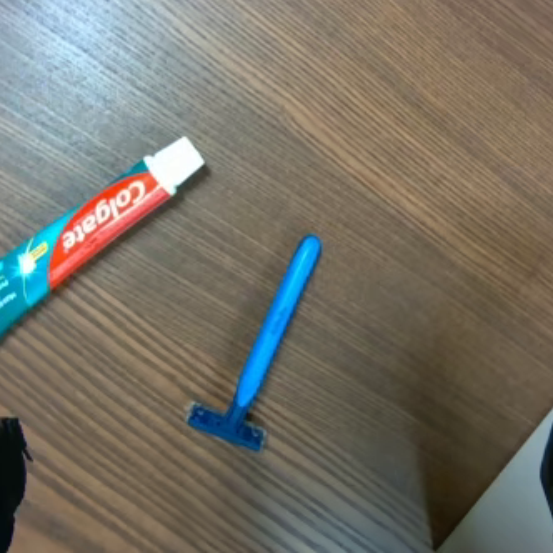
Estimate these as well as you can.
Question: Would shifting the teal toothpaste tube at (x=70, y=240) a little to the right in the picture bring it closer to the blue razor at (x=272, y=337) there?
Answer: yes

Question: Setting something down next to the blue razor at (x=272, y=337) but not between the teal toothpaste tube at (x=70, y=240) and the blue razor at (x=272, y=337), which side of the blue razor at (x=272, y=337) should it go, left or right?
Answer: right

